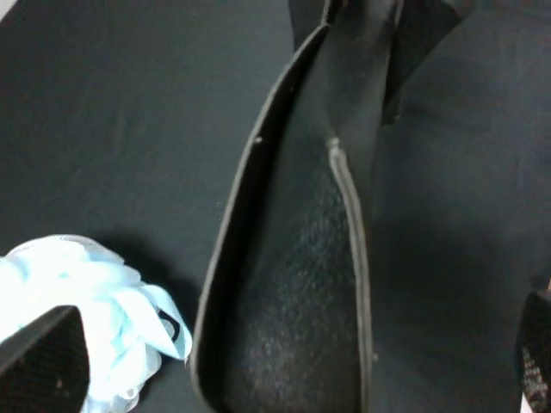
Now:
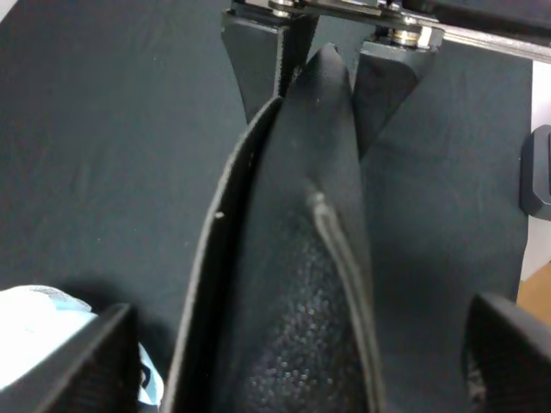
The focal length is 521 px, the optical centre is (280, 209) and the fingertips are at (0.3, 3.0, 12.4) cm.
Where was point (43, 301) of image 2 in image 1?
[77, 250]
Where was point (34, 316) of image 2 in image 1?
[68, 264]
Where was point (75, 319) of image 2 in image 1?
[109, 271]
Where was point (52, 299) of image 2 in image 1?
[86, 250]
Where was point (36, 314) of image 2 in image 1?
[70, 263]
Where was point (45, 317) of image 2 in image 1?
[78, 265]
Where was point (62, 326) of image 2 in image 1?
[94, 275]
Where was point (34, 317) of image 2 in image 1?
[69, 265]
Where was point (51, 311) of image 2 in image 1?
[84, 260]
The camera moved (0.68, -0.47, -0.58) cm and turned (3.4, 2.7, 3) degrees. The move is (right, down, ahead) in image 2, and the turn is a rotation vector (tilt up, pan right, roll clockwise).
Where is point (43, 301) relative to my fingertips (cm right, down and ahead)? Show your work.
In image 1: (77, 250)
Lens distortion: small
With the camera's turn undone = (77, 250) rotated by (-3.4, -2.7, -3) degrees = (50, 294)
Parallax in x = 50 - 43 = 7 px, too small to triangulate
Depth by eye ≈ 33.6 cm
Right of the camera ≈ -15.1 cm
Down from the camera ≈ 5.9 cm
Offset = (right, down, depth) - fingertips = (-15.1, 5.9, 33.6) - (0.3, 3.0, 12.4) = (-15.4, 2.9, 21.2) cm
Would the fingertips close on that exact spot? no
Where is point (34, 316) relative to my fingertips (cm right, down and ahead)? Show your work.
In image 1: (68, 264)
Lens distortion: small
With the camera's turn undone = (68, 264) rotated by (-3.4, -2.7, -3) degrees = (41, 309)
Parallax in x = 41 - 34 = 7 px, too small to triangulate
Depth by eye ≈ 32.9 cm
Right of the camera = (x - centre x) · depth / focal length = (34 - 280) · 32.9 / 521 = -15.5 cm
Down from the camera = (y - centre y) · depth / focal length = (316 - 209) · 32.9 / 521 = 6.8 cm
Offset = (right, down, depth) - fingertips = (-15.5, 6.8, 32.9) - (0.3, 3.0, 12.4) = (-15.8, 3.8, 20.5) cm
Would the fingertips close on that exact spot? no
